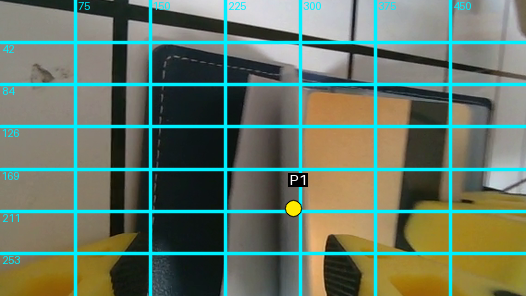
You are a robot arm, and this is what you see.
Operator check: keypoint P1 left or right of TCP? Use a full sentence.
Relative to the end effector, keypoint P1 falls on the right.
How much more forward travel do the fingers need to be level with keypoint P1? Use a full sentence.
The fingertips would draw even with keypoint P1 after a forward move of 0.022 meters.
